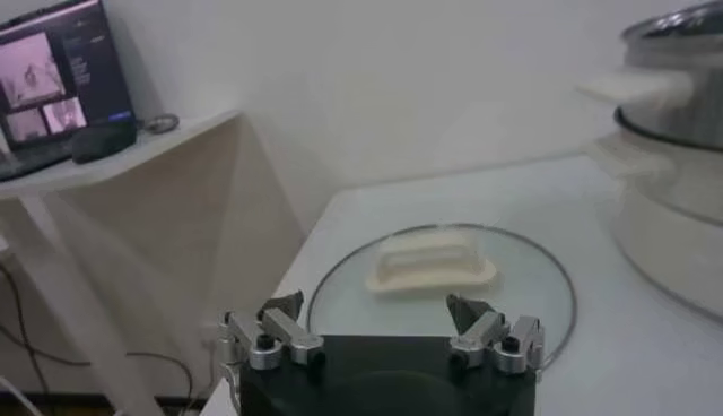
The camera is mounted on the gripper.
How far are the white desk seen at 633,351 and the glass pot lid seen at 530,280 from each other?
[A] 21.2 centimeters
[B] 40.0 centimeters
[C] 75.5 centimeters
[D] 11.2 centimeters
[D]
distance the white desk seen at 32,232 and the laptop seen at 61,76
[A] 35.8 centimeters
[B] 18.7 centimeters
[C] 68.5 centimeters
[A]
